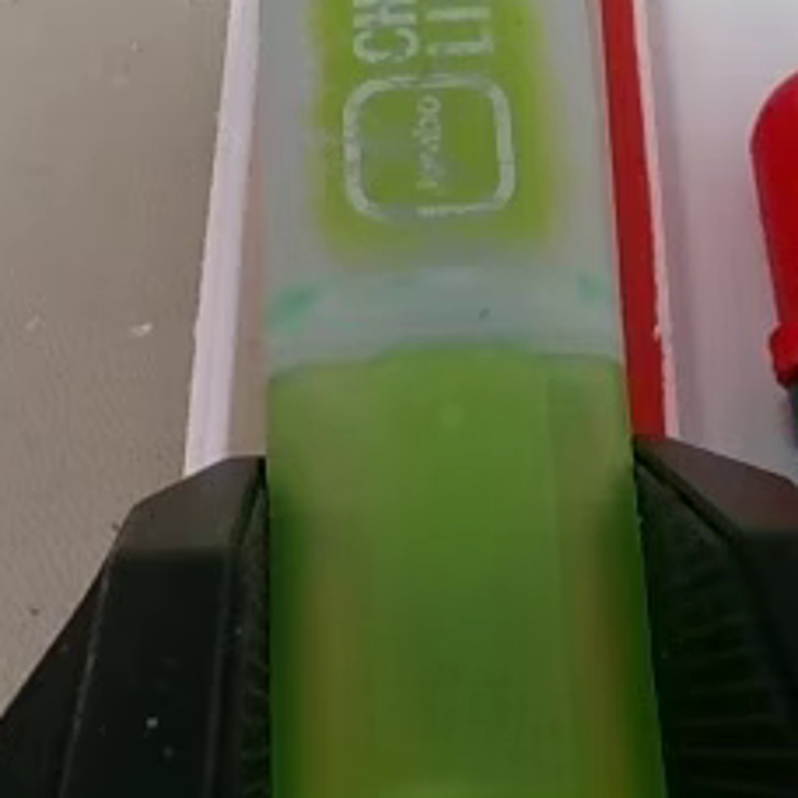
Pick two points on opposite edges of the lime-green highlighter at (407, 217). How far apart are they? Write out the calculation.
Actual size: about 2.4 cm
Opposite edges: (265, 220), (608, 213)
Apparent size = sqrt((608 - 265)^2 + (220 - 213)^2) = 343 px
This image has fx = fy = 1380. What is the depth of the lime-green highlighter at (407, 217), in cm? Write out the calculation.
Depth = focal length * actual size / apparent size = 1380 * 2.4 / 343 = 9.7 cm
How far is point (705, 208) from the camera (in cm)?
14.1
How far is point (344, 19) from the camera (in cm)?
10.1
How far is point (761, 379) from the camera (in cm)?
13.4
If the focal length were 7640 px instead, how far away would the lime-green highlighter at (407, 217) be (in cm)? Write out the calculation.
Depth = focal length * actual size / apparent size = 7640 * 2.4 / 343 = 53.5 cm
